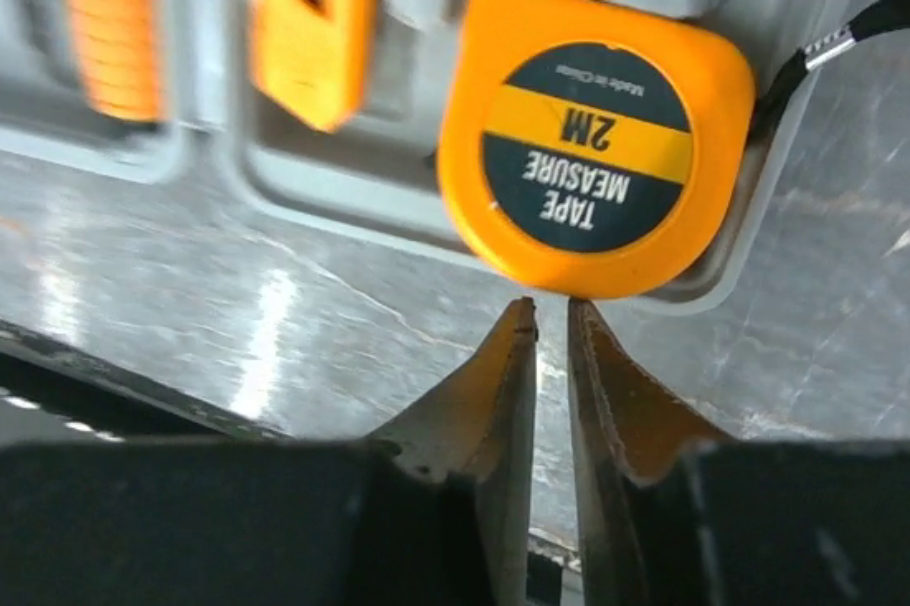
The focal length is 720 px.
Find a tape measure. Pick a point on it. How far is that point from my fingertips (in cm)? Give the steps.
Where the fingertips would meet: pixel (552, 312), depth ≈ 14.9 cm
Tape measure: pixel (603, 96), depth ≈ 12.9 cm
Forward = object depth - fingertip depth = 12.9 - 14.9 = -2.0 cm
Right of the fingertips ≈ 0.9 cm
Down from the fingertips ≈ -4.1 cm
Straight-line distance = √(forward² + right² + down²) = √((-2.0)² + 0.9² + (-4.1)²) = 4.6 cm
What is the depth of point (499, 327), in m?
0.123
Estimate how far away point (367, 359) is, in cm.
21.6
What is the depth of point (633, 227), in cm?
13.0
